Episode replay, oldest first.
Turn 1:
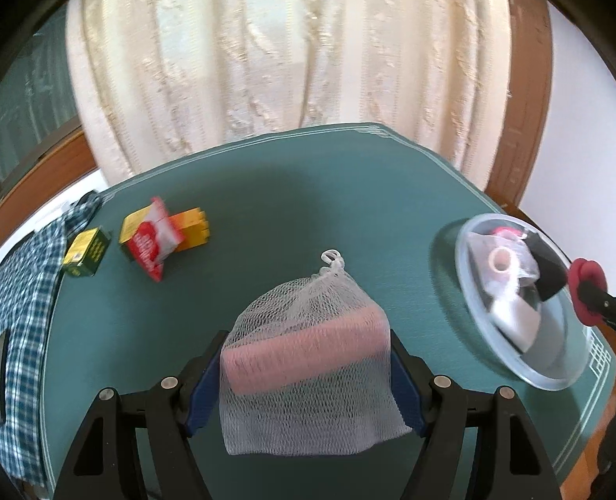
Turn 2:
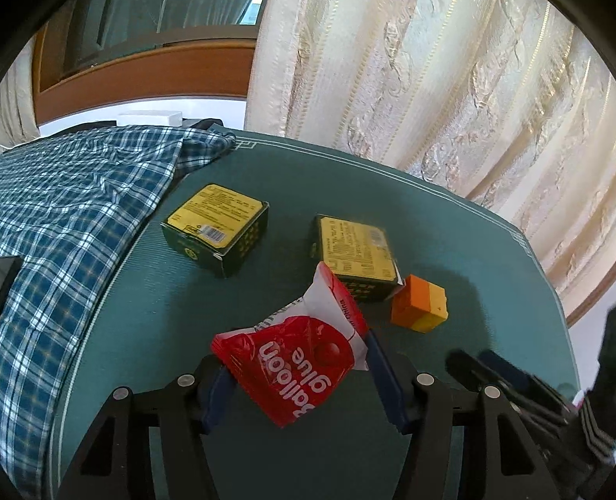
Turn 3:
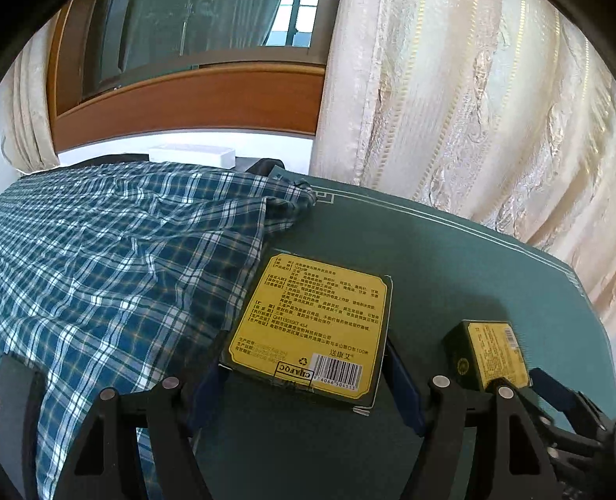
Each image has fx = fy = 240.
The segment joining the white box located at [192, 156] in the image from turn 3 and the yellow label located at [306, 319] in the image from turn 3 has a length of 34.0cm.
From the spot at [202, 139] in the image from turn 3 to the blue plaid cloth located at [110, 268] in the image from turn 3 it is 30.2cm.
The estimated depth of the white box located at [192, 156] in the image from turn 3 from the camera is 32.6cm.
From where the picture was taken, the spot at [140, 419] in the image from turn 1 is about 5.1cm away.
